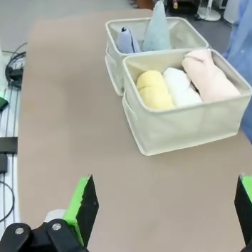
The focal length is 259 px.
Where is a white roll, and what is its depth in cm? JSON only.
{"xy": [181, 86], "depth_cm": 68.9}
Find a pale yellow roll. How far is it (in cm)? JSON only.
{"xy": [154, 89], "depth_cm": 67.1}
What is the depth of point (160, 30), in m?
0.799
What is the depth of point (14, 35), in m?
2.645
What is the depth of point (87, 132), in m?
0.640
